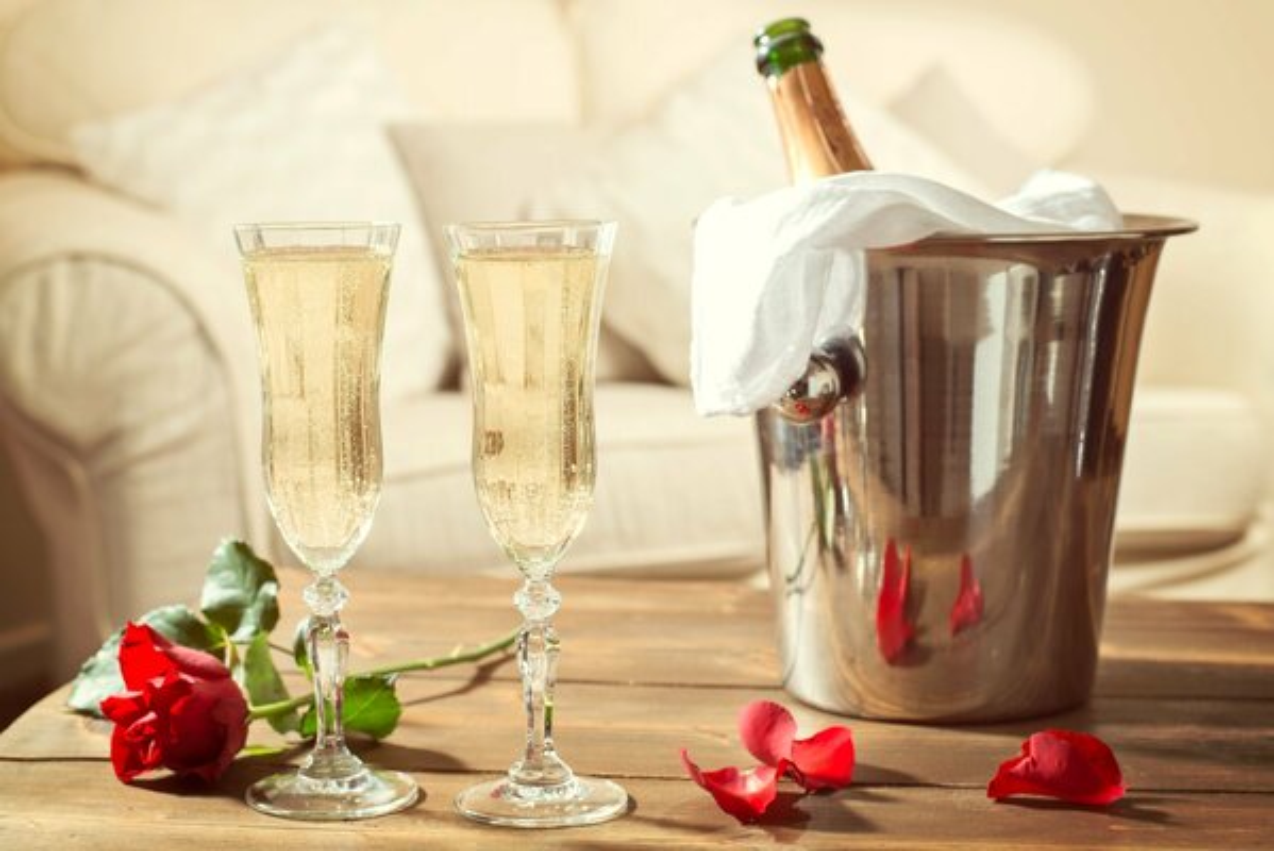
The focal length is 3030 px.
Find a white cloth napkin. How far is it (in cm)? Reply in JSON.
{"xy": [819, 264], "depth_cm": 123.0}
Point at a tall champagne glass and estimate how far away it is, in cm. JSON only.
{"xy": [537, 469], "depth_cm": 116.8}
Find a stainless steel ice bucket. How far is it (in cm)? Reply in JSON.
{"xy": [958, 477], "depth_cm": 126.4}
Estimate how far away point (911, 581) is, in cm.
127.6
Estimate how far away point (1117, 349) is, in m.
1.28
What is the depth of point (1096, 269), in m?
1.26
